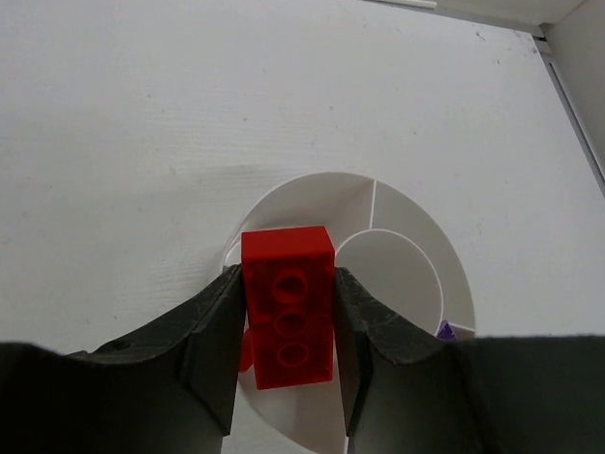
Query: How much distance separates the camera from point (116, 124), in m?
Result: 0.277 m.
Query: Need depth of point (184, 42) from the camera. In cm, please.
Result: 32.2 cm.
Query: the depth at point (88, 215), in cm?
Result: 24.9 cm.
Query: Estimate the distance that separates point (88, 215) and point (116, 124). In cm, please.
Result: 7.3 cm.
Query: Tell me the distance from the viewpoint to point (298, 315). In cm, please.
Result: 13.9 cm.
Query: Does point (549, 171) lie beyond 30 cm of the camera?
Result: Yep.
